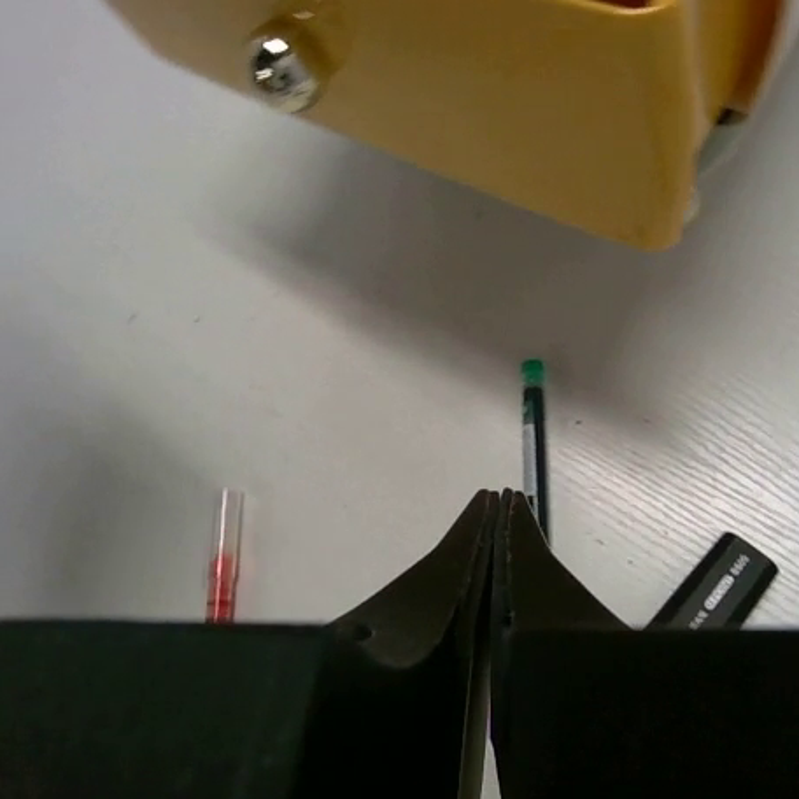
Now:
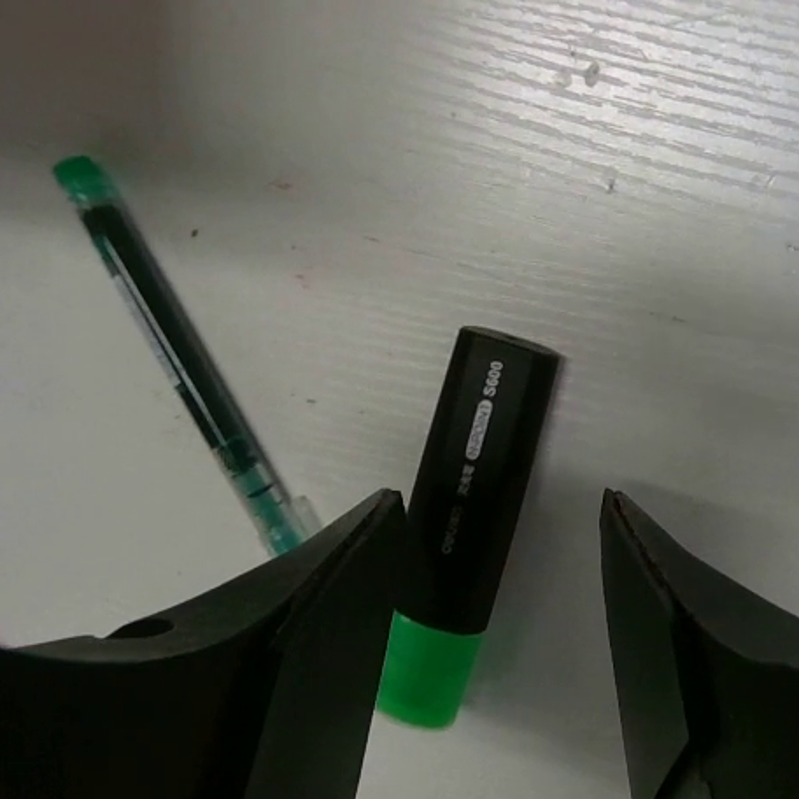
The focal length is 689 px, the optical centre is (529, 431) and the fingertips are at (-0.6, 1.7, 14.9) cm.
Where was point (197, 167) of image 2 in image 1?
[598, 391]
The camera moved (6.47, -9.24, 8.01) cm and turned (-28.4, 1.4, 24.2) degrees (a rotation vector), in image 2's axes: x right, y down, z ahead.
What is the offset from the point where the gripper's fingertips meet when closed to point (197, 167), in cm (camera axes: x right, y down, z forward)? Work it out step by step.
Same point in image 1: (598, 391)
Lens distortion: small
Corrected for the turn = (598, 391) rotated by (28.4, -1.4, -24.2) degrees = (484, -11)
Shift in x = 484 - 197 = 287 px
Pixels from centre = 484 - 529 = -45 px
Depth = (focal length * move right - pixels from centre * move ahead) / shift = (689 * 6.47 - (-45) * 8.01) / 287 = (4457.83 - (-360.45)) / 287 = 4818.28 / 287 = 16.8 cm
Right of the camera = (x - centre x) * depth / focal length = (197 - 529) * 16.8 / 689 = -8.1 cm
Down from the camera = (y - centre y) * depth / focal length = (167 - 431) * 16.8 / 689 = -6.4 cm
Offset = (right, down, depth) - fingertips = (-8.1, -6.4, 16.8) - (-0.6, 1.7, 14.9) = (-7.5, -8.1, 1.9) cm
Between the fingers? no
